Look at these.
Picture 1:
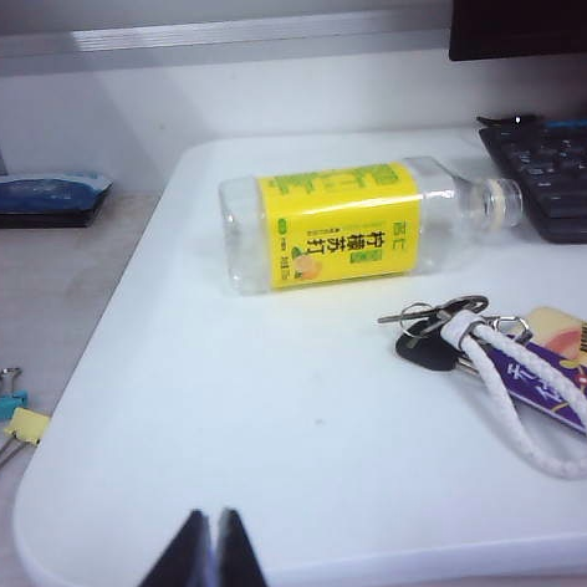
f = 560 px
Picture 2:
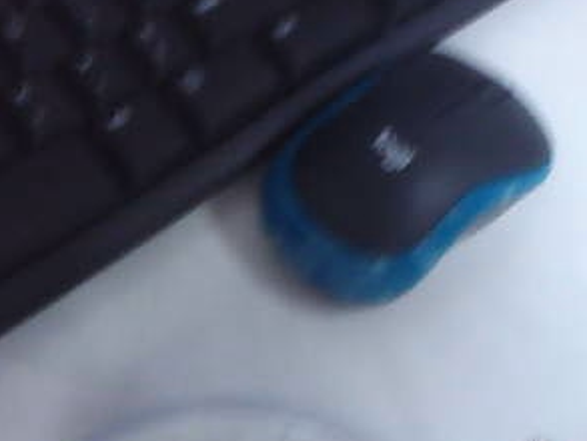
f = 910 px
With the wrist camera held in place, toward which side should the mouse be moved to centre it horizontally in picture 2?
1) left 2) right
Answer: 1
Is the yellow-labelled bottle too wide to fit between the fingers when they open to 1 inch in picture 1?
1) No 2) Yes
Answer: 2
